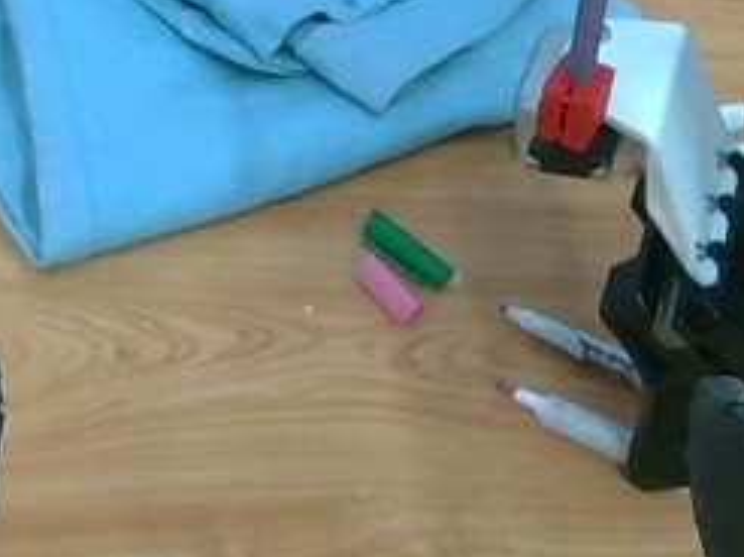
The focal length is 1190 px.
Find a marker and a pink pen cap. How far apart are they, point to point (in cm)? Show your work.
Marker: pixel (564, 416), depth ~ 44.9 cm
Pink pen cap: pixel (382, 286), depth ~ 46.7 cm
Gap in the image plane ~ 8.4 cm
Depth gap = 46.7 - 44.9 = 1.8 cm
Straight-line distance = sqrt(gap in the image plane**2 + depth gap**2) = sqrt(8.4**2 + 1.8**2) = 8.6 cm
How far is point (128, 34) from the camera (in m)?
0.488
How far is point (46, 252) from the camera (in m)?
0.432
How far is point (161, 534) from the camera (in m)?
0.403
